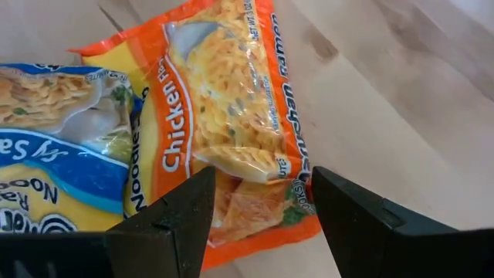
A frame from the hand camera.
1. How far away from the fingertips is the orange chicken ramen packet located at x=231, y=132?
(A) 1.6 centimetres
(B) 4.7 centimetres
(C) 2.7 centimetres
(D) 0.9 centimetres
C
